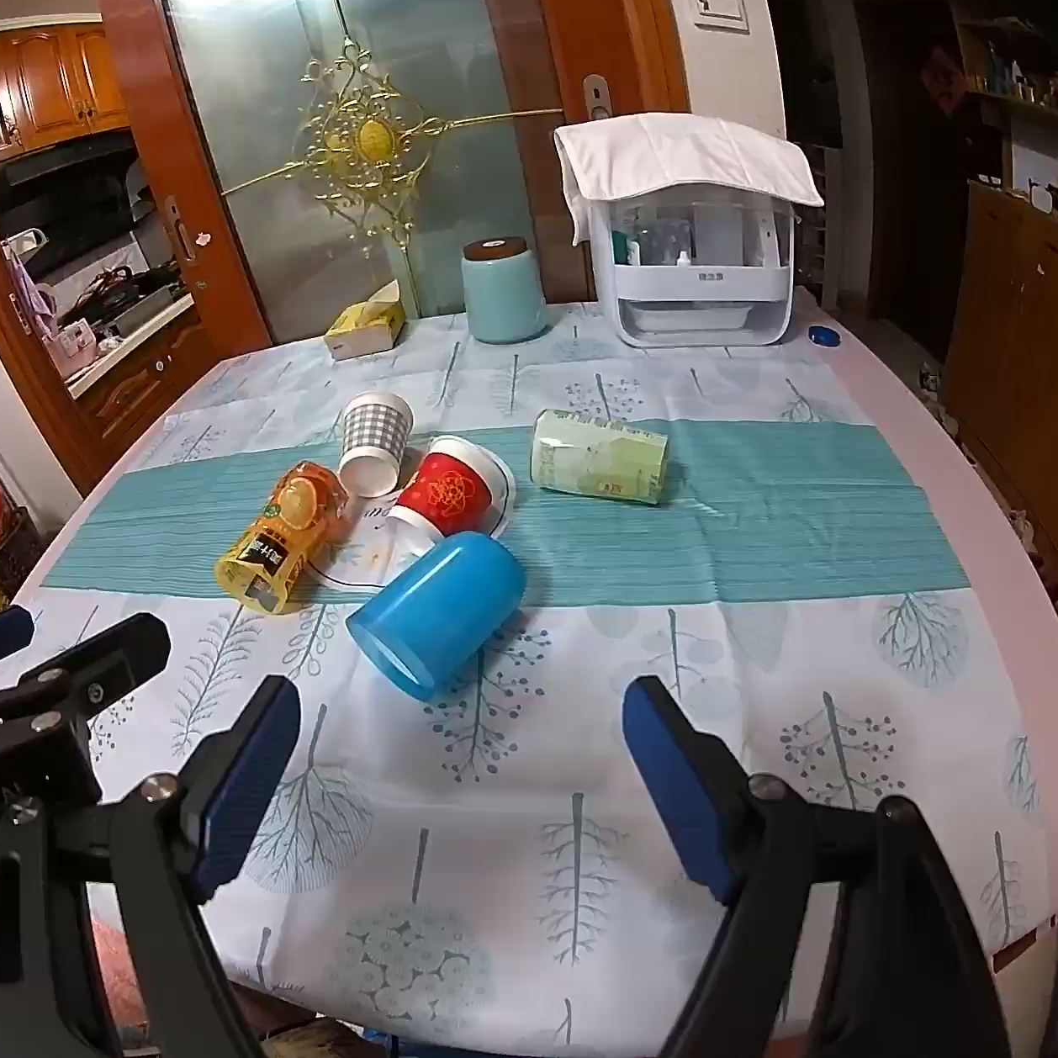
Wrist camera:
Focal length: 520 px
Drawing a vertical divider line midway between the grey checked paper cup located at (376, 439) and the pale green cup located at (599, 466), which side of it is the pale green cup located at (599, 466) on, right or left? right
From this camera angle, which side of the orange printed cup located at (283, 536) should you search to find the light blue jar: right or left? right
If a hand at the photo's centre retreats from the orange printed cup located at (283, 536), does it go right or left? right
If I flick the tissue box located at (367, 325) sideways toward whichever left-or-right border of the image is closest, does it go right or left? left
